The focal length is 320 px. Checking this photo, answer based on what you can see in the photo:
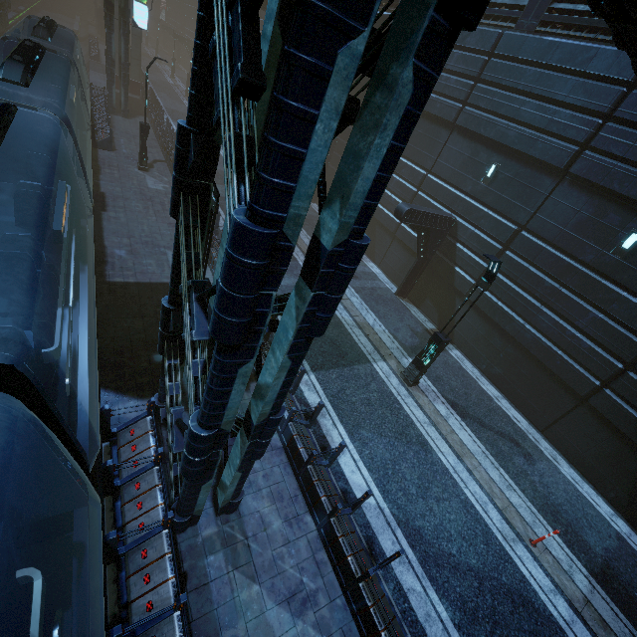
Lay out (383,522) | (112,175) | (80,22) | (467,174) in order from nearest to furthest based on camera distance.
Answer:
1. (383,522)
2. (467,174)
3. (112,175)
4. (80,22)

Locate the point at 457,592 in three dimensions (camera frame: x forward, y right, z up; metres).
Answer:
(7.34, 3.20, -6.32)

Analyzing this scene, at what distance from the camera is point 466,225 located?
596 inches

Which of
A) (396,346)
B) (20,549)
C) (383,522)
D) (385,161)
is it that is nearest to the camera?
(385,161)

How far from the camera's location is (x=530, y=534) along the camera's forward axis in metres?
9.20

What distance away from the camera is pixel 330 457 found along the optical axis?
8.16 metres

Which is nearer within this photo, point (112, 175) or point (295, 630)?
point (295, 630)

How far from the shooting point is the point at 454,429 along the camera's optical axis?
11.5 metres

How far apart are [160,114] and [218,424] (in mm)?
32029

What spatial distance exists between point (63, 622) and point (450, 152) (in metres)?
19.6

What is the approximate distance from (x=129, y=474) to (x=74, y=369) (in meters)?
2.44

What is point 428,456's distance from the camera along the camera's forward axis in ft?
33.1

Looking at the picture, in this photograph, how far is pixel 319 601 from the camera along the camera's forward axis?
6324 millimetres

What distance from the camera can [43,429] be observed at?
10.7 feet

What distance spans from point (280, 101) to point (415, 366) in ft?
36.5

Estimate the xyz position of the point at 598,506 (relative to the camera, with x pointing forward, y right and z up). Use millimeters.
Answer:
(11078, 9745, -6526)

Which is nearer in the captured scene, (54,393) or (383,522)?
(54,393)

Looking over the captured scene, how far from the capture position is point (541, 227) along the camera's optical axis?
12.7m

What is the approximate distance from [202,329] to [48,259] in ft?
22.4

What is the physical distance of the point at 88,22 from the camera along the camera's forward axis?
59750 mm

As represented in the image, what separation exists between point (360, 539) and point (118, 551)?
4887mm

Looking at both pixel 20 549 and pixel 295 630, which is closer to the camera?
pixel 20 549

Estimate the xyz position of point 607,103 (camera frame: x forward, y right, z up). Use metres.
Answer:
(10.80, 9.81, 7.31)
